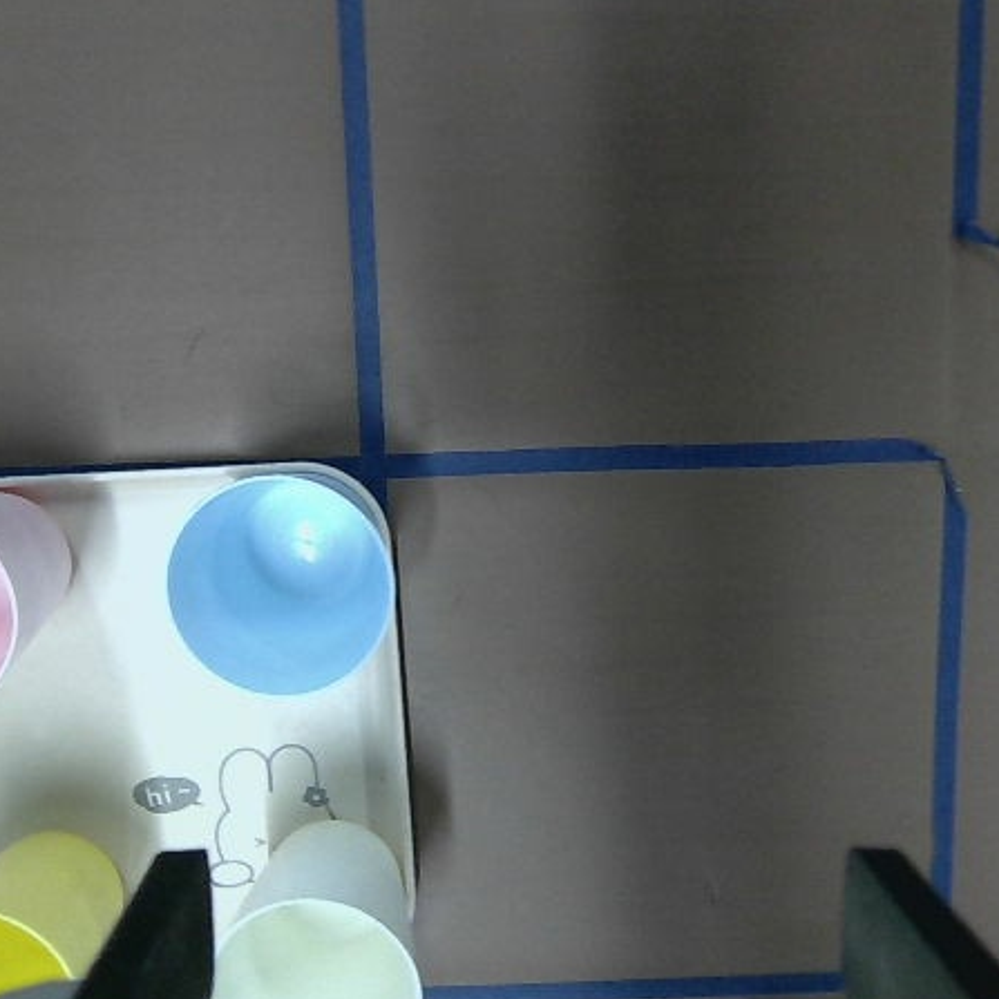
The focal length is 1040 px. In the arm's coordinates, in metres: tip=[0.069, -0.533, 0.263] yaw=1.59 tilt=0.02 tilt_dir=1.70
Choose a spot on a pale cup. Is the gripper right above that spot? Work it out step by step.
Pale cup: at (316, 962)
Where the gripper would land: (478, 563)
Error right in the image ~ -0.071 m
Error up in the image ~ -0.166 m
Image right, in the arm's axes = (cos(yaw), sin(yaw)) = (cos(1.59), sin(1.59)) = (-0.019, 1.000)
Image up, in the arm's axes = (-sin(yaw), cos(yaw)) = (-1.000, -0.019)
Move = error right * image right + error up * image up = -0.071 * (-0.019, 1.000) + (-0.166) * (-1.000, -0.019) = (0.167, -0.068) m
New position = tip + move = (0.069, -0.533) + (0.167, -0.068) = (0.236, -0.601) m
Distance to move = sqrt(0.167**2 + (-0.068)**2) = 0.180 m
Lined up (within 0.02 m)? 0.180 >= 0.02, so no
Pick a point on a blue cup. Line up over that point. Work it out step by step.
Blue cup: at (282, 582)
Where the gripper would land: (478, 563)
Error right in the image ~ -0.081 m
Error up in the image ~ -0.005 m
Image right, in the arm's axes = (cos(yaw), sin(yaw)) = (cos(1.59), sin(1.59)) = (-0.019, 1.000)
Image up, in the arm's axes = (-sin(yaw), cos(yaw)) = (-1.000, -0.019)
Move = error right * image right + error up * image up = -0.081 * (-0.019, 1.000) + (-0.005) * (-1.000, -0.019) = (0.007, -0.081) m
New position = tip + move = (0.069, -0.533) + (0.007, -0.081) = (0.076, -0.614) m
Distance to move = sqrt(0.007**2 + (-0.081)**2) = 0.081 m
Lined up before the move (within 0.02 m)? 0.081 >= 0.02, so no
